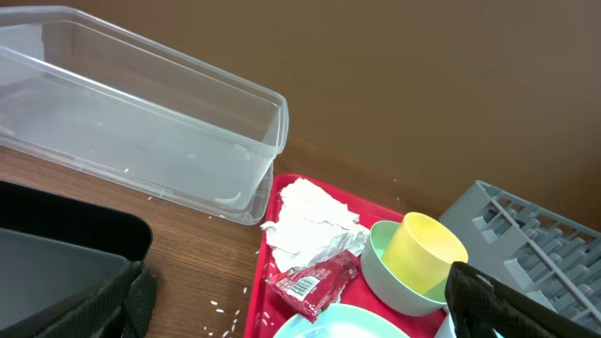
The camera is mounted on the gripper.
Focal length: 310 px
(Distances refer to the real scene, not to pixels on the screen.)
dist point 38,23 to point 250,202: 32.6 cm.
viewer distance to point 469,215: 51.4 cm.
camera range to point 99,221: 24.3 cm.
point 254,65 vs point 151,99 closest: Point 151,99.
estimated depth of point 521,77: 57.1 cm.
